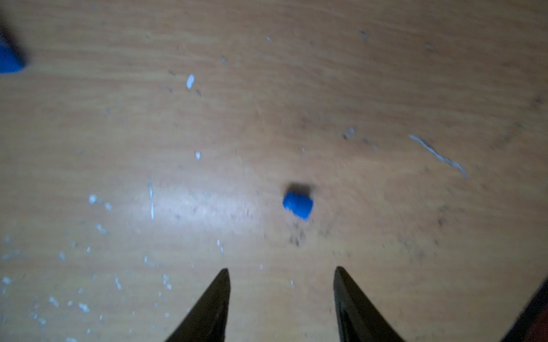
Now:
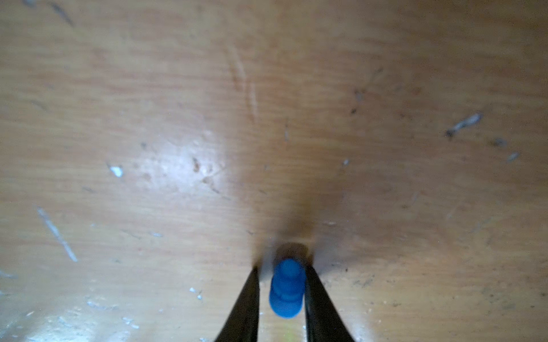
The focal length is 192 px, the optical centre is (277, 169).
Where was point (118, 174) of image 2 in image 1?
[198, 159]
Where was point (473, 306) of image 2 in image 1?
[398, 255]
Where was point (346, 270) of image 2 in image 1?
[312, 221]
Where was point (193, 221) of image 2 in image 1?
[229, 186]
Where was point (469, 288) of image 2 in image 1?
[389, 237]
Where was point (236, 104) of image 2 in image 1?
[257, 125]
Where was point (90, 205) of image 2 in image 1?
[177, 177]
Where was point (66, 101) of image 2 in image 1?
[187, 124]
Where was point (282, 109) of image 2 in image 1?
[275, 127]
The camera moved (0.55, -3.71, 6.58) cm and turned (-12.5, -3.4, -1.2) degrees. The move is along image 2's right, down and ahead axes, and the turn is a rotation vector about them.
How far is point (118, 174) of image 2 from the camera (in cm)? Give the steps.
Same point in image 1: (198, 159)
Lens distortion: small
With the camera's turn undone = (198, 159) rotated by (12.5, 3.4, 1.2) degrees = (209, 115)
Parallax in x = 209 - 118 = 91 px
Pixels from centre = 209 - 277 = -68 px
Depth = (focal length · move right - pixels from centre · move ahead) / parallax = (192 · 0.55 - (-68) · 6.58) / 91 = (105.6 - (-447.44)) / 91 = 553.04 / 91 = 6.1 cm
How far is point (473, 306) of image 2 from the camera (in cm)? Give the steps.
Same point in image 1: (398, 255)
Lens distortion: small, but non-square pixels can throw off triangulation
Estimated depth ≈ 10.8 cm
